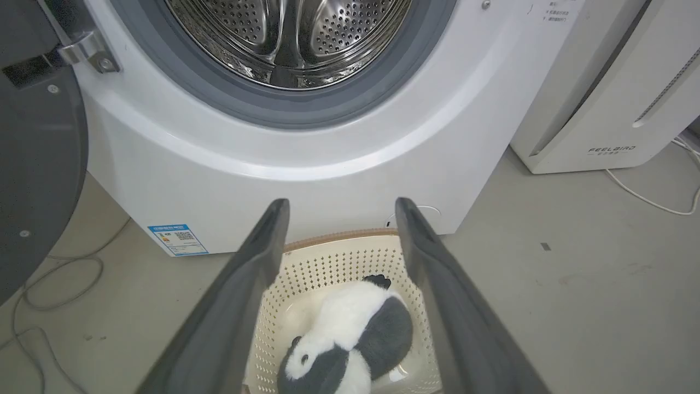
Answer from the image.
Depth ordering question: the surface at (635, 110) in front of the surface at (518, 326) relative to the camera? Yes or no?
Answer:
no
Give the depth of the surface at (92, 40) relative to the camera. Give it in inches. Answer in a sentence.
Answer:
It's about 10.0 in away.
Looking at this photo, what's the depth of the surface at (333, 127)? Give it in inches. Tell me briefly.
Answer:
14.8 in, roughly.
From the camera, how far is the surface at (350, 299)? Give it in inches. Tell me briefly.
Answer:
Looks like 15.7 in.
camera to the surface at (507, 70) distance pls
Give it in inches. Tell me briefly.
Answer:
Roughly 12.3 in from the viewpoint.
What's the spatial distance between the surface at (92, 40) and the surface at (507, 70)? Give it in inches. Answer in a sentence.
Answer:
They're about 17.7 in apart.
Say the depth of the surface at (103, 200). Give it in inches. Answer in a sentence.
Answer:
Its depth is about 27.1 in.
